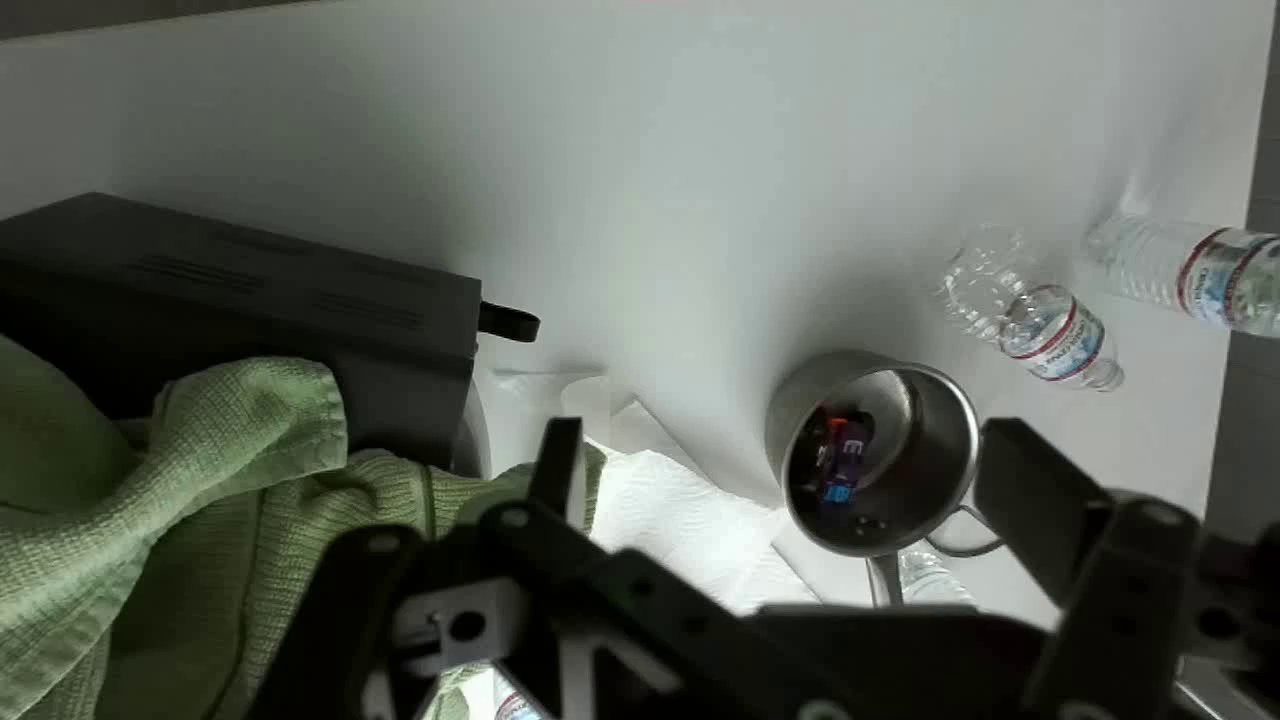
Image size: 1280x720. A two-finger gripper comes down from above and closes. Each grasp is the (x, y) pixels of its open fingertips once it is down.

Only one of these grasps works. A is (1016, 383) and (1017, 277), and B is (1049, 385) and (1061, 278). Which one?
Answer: B

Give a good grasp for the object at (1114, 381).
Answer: [[1051, 385], [1061, 278]]

